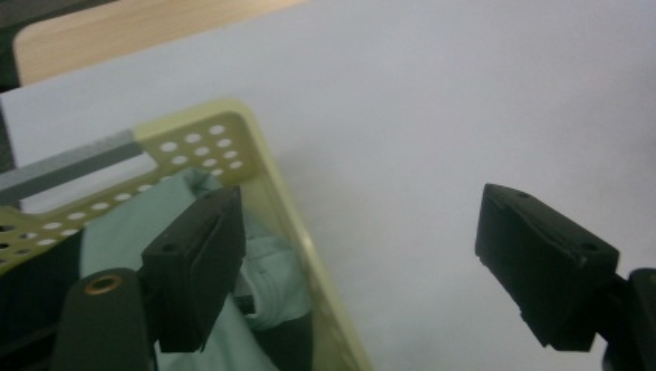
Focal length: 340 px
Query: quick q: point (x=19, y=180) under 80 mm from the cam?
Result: no
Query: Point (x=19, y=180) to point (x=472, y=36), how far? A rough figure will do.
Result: distance from point (x=19, y=180) to point (x=472, y=36) is roughly 374 mm
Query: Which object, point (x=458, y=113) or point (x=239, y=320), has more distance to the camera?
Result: Checking point (x=458, y=113) against point (x=239, y=320), the farther from the camera turns out to be point (x=458, y=113).
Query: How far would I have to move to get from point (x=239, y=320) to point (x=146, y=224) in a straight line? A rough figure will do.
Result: A straight line from point (x=239, y=320) to point (x=146, y=224) would be 71 mm long.
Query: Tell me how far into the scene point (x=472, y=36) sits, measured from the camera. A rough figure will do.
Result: Point (x=472, y=36) appears at a camera distance of 332 mm.
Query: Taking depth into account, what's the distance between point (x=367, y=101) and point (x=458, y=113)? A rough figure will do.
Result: Straight-line distance, point (x=367, y=101) to point (x=458, y=113): 83 mm.
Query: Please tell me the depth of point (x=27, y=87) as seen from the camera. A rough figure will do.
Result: From where the picture was taken, point (x=27, y=87) is about 289 mm away.
